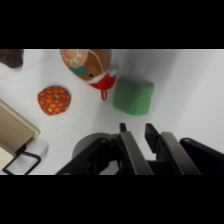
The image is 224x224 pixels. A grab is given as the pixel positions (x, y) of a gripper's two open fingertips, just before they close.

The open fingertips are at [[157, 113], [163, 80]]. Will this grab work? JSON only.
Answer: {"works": false, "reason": "misses"}

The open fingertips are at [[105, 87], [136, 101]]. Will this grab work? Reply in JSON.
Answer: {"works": false, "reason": "finger_hits_object"}

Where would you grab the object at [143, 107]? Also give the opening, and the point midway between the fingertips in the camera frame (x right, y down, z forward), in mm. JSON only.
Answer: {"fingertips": [[117, 111], [125, 77]], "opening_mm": 89, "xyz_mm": [23, -48, 309]}

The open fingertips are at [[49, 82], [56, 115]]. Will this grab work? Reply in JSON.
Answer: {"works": true}

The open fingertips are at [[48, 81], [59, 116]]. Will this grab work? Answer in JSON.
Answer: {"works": true}

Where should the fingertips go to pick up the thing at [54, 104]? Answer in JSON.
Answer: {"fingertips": [[44, 83], [64, 115]]}

